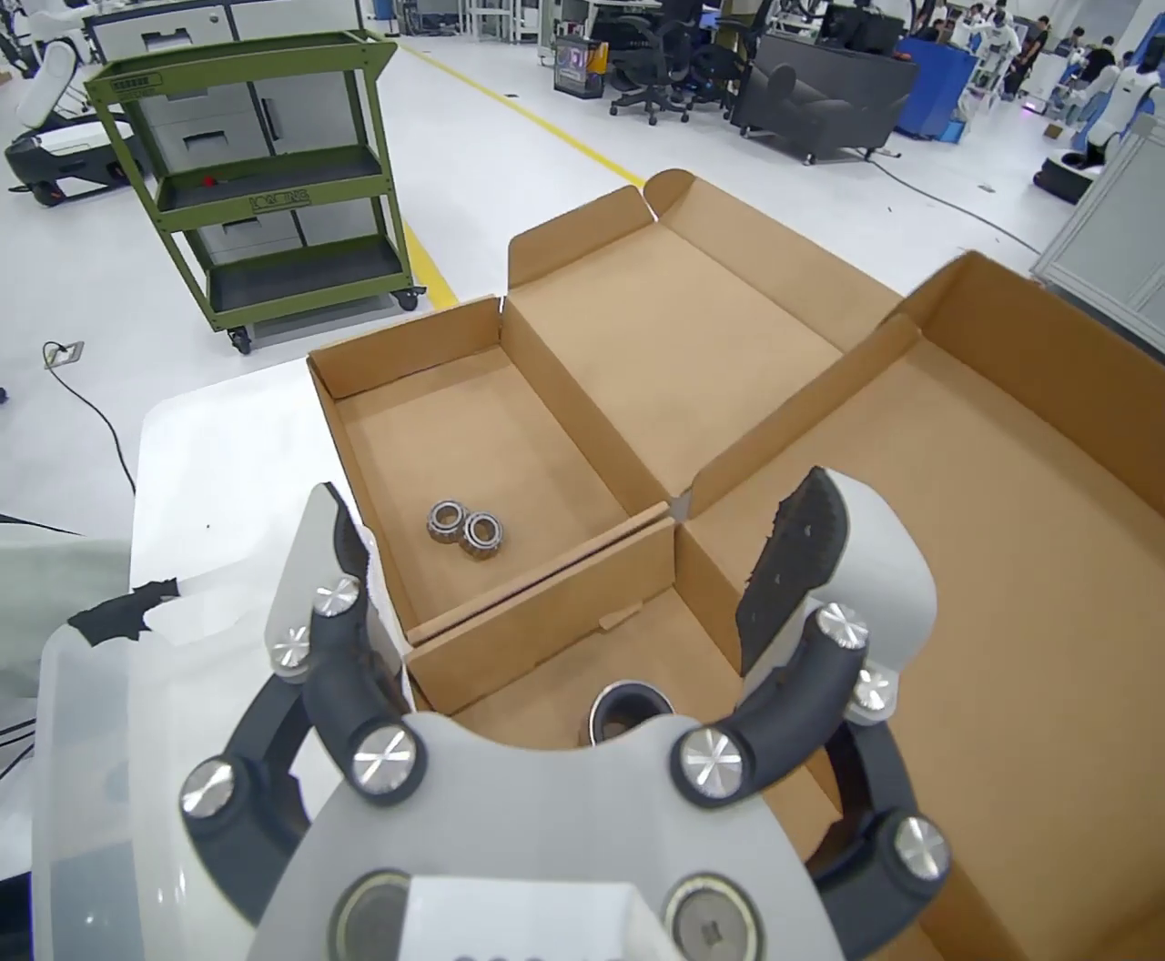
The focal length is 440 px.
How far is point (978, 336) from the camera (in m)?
0.240
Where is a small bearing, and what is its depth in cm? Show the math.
Location: (483, 529)
Endpoints: (478, 559), (485, 511)
Size in pixels = sqrt((485 - 478)**2 + (559 - 511)**2) = 49 px
True size ~ 3.9 cm
Depth = focal length * true size / size in pixels = 440 * 3.9 / 49 = 35.0 cm
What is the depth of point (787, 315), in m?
0.395
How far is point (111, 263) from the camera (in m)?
1.653
